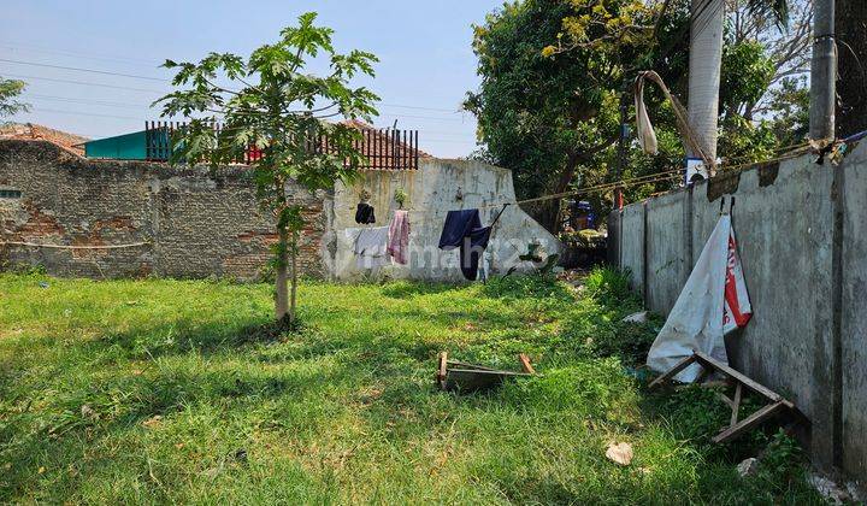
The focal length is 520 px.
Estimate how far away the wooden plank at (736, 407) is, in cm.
303.0
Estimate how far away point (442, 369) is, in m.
4.09
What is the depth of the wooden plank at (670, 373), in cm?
378.7
